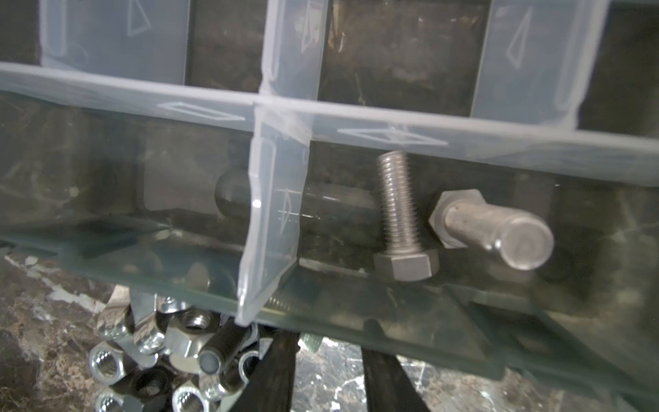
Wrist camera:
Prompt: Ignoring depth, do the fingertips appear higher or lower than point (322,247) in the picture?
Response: Lower.

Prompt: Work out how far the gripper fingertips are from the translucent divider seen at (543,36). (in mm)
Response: Around 115 millimeters.

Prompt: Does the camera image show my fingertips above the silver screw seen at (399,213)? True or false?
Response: False.

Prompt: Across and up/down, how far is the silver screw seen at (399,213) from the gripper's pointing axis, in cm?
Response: Right 3 centimeters and up 4 centimeters.

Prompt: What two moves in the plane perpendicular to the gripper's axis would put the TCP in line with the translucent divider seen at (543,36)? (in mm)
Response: Right 60 millimeters and up 97 millimeters.

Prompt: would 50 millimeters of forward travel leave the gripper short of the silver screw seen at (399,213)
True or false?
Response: False.

